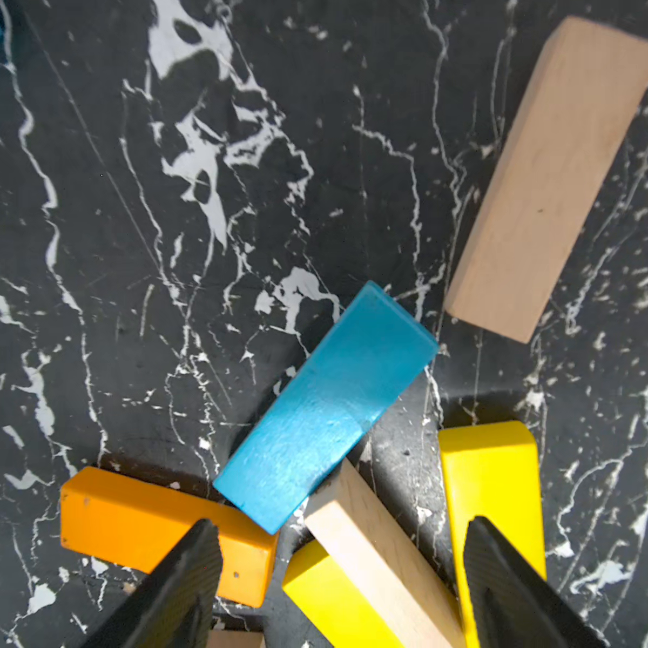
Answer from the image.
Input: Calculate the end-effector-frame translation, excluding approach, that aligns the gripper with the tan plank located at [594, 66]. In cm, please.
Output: Right: 6.2 cm and up: 10.2 cm
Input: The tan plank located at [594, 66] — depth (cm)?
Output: 9.0 cm
